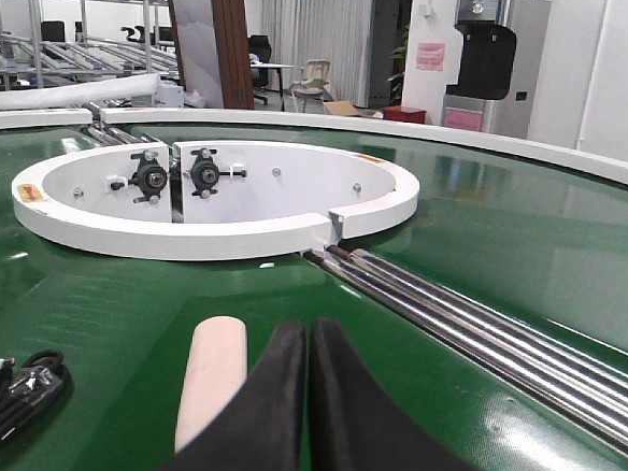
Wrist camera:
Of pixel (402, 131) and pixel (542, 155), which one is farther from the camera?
pixel (402, 131)
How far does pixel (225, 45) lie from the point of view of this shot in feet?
6.5
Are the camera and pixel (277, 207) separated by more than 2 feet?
Yep
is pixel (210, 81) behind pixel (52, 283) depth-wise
Yep
